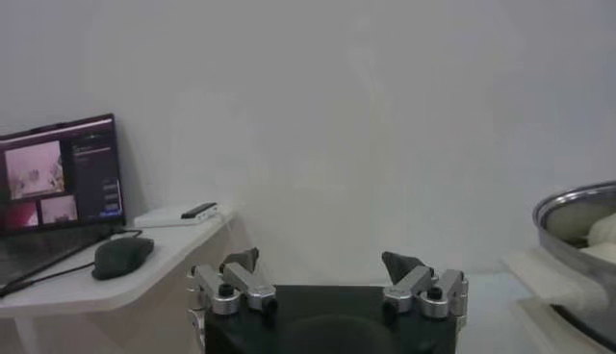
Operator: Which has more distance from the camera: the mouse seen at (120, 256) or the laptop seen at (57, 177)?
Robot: laptop
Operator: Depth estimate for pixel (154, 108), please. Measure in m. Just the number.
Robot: 0.698
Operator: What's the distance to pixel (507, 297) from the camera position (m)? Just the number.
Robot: 0.547
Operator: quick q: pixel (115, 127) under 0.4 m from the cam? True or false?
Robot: False
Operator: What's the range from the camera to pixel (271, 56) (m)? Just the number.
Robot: 0.637
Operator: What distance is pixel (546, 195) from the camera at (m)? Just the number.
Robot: 0.595
